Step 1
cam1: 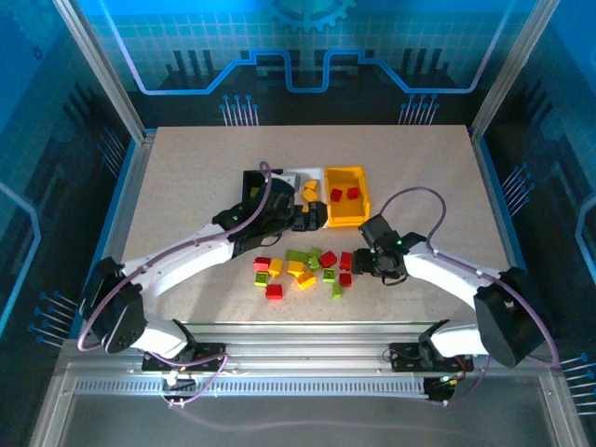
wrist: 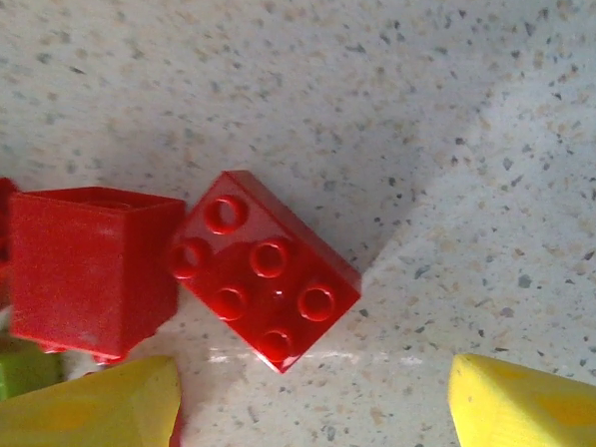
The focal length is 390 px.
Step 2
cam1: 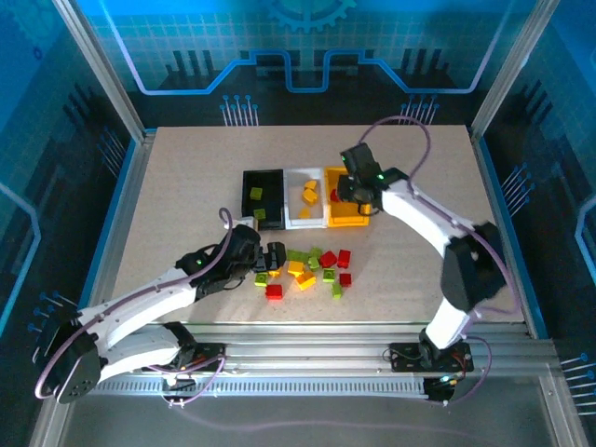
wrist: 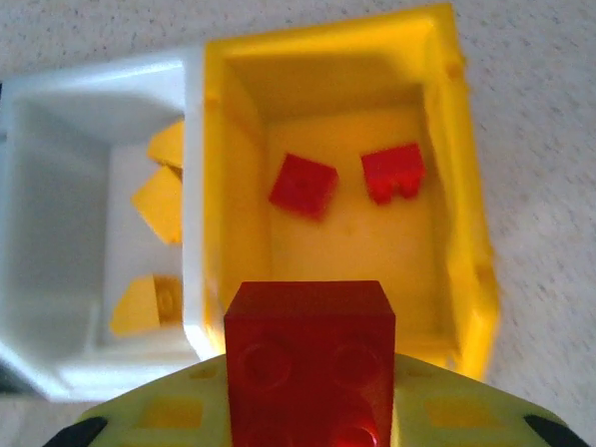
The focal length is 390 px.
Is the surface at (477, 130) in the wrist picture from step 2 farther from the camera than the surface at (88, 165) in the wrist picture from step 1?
Yes.
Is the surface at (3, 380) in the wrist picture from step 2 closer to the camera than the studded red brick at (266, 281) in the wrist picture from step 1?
No.
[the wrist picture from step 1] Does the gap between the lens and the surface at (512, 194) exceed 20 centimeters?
No.
